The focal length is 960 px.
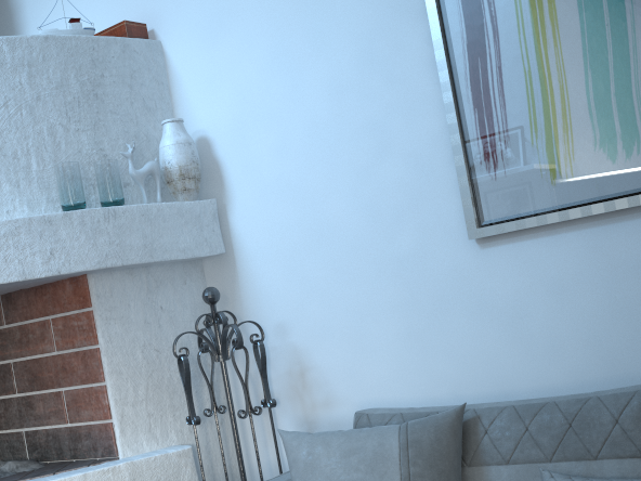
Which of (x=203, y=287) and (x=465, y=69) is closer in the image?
(x=465, y=69)

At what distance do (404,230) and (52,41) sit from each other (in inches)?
60.6

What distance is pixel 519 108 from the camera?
316 centimetres

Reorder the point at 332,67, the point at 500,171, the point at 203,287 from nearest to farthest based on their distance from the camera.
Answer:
the point at 500,171, the point at 332,67, the point at 203,287

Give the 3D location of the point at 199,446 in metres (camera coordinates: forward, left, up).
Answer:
(3.78, 0.48, -0.83)

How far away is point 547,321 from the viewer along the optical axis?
10.4 feet

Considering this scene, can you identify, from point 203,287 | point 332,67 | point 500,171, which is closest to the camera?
point 500,171

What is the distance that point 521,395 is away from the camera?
10.6 ft

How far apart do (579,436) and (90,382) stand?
6.31 ft

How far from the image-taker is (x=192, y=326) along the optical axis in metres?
3.87

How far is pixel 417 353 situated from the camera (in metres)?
3.45

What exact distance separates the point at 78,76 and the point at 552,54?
1.79 m

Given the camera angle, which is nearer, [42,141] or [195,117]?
[42,141]

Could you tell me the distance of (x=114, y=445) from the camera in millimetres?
3557

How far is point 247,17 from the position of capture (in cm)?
380

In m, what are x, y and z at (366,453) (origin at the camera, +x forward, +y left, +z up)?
(2.55, -0.12, -0.57)

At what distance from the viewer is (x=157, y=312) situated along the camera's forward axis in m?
3.76

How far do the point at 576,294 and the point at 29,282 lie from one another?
6.32 ft

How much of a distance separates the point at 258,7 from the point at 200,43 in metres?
0.32

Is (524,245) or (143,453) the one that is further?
(143,453)

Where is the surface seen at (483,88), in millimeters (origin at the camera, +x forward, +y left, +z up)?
(3224, -530, 495)

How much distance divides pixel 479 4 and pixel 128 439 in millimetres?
1998

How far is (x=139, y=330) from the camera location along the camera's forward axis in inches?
145
